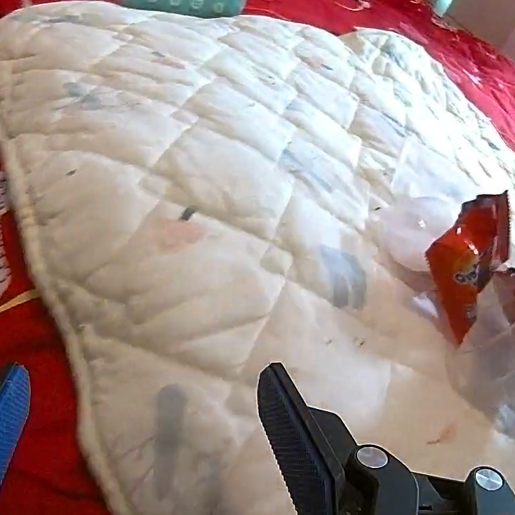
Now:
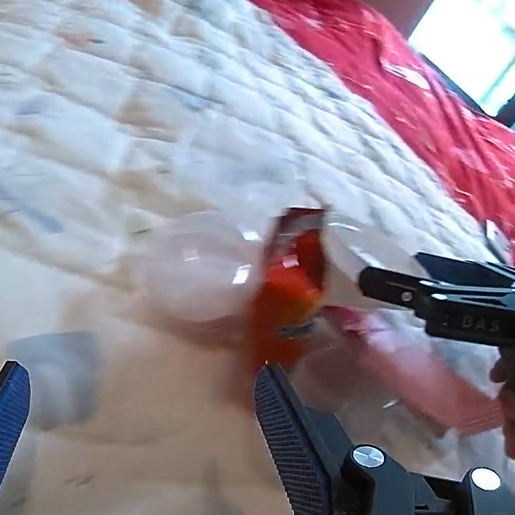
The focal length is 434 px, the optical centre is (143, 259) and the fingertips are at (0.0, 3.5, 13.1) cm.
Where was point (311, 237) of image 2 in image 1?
[481, 213]
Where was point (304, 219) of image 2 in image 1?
[478, 203]
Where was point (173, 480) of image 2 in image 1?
[404, 363]
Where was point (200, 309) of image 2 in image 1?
[415, 263]
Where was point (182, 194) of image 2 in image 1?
[397, 192]
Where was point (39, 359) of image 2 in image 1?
[334, 261]
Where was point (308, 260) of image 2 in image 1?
[476, 229]
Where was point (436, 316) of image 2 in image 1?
out of view
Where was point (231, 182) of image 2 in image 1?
[428, 191]
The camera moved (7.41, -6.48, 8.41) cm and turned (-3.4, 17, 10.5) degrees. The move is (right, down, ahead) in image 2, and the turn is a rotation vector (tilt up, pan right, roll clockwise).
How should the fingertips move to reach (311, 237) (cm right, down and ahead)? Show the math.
Match in image 1: (481, 213)
Lens distortion: too large to triangulate
Depth ~ 17.4 cm
Right of the camera ~ 7.1 cm
Down from the camera ~ -0.9 cm
Offset = (right, down, depth) - fingertips = (7.1, -0.9, 17.4) - (0.0, 3.5, 13.1) = (7.1, -4.4, 4.3) cm
Between the fingers? no
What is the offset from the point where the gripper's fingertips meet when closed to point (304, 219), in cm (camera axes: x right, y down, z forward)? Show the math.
Match in image 1: (478, 203)
Lens distortion: too large to triangulate
Depth ~ 17.8 cm
Right of the camera ~ 7.0 cm
Down from the camera ~ -1.7 cm
Offset = (right, down, depth) - fingertips = (7.0, -1.7, 17.8) - (0.0, 3.5, 13.1) = (7.0, -5.2, 4.7) cm
Between the fingers? no
